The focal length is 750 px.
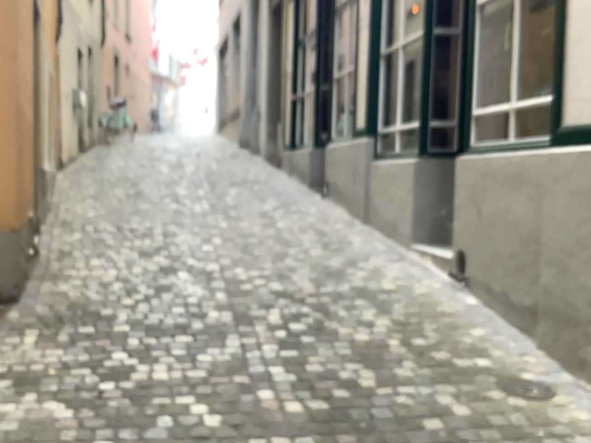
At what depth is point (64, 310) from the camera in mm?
4439

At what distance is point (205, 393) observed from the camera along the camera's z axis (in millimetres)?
3359

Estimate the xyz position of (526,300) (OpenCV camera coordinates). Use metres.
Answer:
(1.28, 0.44, 4.28)

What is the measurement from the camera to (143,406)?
125 inches

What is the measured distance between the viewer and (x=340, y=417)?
126 inches

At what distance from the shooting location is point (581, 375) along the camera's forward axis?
372cm

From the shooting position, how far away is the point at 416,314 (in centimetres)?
458

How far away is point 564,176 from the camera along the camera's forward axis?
3861mm

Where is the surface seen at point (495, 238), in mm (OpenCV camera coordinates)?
(1230, 105, 4721)

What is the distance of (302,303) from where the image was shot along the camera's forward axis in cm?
471

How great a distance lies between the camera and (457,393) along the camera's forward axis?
350 cm

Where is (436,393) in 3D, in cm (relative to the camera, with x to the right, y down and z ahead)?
(65, 79, 349)
